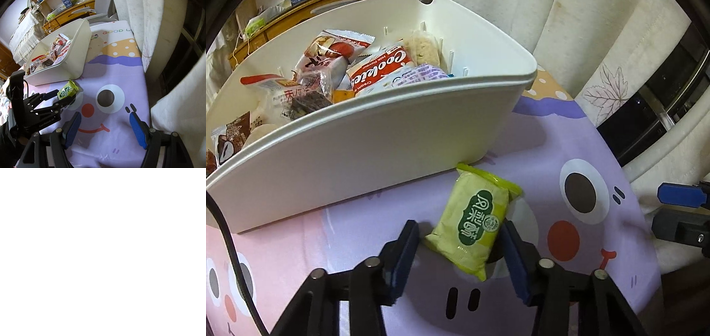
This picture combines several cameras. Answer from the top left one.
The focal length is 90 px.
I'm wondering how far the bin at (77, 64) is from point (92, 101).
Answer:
101 mm
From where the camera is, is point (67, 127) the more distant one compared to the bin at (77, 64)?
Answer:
no
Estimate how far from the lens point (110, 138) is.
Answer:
152 mm
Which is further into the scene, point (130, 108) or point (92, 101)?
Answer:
point (92, 101)
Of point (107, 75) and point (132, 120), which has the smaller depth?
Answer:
point (132, 120)
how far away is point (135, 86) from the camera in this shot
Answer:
184 mm
